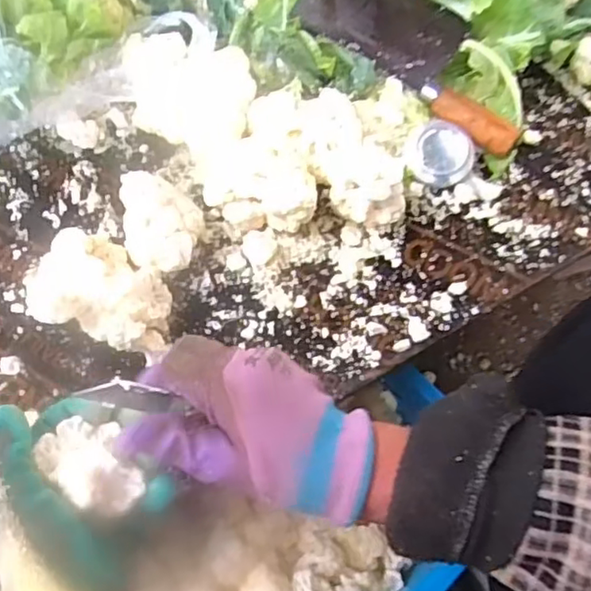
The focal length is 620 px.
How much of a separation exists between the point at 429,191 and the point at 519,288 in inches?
4.97

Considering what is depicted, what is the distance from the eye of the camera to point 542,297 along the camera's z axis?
3.388ft

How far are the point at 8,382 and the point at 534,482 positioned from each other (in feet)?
1.312

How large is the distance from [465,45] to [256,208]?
29.0cm

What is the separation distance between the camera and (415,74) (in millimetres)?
657

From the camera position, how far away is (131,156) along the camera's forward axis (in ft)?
2.031

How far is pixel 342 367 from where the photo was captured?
52.2cm

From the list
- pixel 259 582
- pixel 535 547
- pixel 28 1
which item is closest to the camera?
pixel 535 547

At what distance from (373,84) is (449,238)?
7.43 inches

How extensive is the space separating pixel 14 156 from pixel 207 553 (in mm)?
430

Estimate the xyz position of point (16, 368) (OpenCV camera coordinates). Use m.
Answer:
(-0.230, 0.060, 0.497)

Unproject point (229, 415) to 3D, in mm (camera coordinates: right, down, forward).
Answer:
(-34, 61, 313)

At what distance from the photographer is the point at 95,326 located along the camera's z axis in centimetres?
49.3

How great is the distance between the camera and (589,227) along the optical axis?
61.3 centimetres

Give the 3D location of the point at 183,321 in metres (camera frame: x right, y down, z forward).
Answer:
(-0.096, 0.022, 0.531)

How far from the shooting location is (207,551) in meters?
0.564

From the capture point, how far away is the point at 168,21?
65.8 centimetres

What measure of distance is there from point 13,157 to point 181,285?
9.00 inches

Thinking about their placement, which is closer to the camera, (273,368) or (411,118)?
(273,368)

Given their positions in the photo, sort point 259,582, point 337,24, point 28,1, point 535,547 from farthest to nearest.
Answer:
point 337,24, point 28,1, point 259,582, point 535,547

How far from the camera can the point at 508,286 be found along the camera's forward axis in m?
0.571

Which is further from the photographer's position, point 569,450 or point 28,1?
point 28,1

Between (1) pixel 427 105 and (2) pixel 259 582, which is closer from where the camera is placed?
(2) pixel 259 582
